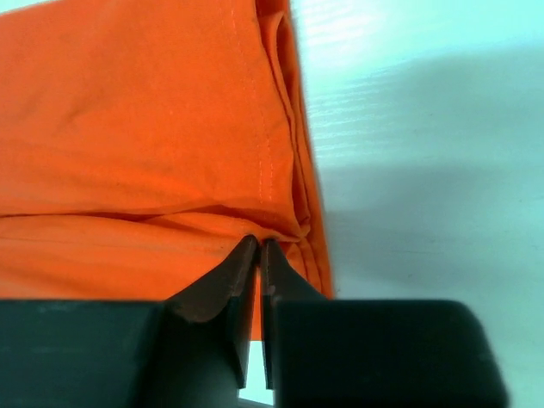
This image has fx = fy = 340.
Q: distance the surface at <415, 179> and the surface at <39, 250>
Measure in centimeters. Answer in JSON.
A: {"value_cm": 25.2}
Q: Which is closest to the camera between the surface at <415, 179> and the surface at <39, 250>? Answer in JSON.
A: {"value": "surface at <415, 179>"}
Q: Tell me how far into the scene the surface at <445, 199> sits, measured from the camera. Measure in centimeters. Answer in JSON.
A: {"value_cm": 15.1}
Q: Camera-to-surface at <259, 192> range in centimeters? Answer in JSON.
A: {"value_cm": 16.5}
Q: Can you tell how far the surface at <199, 118> is from the camera in centimeters? Answer in JSON.
A: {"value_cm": 16.4}
Q: How far do you reckon the surface at <259, 192> is from the surface at <492, 187> in centimeters? Answer in JSON.
A: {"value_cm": 10.3}
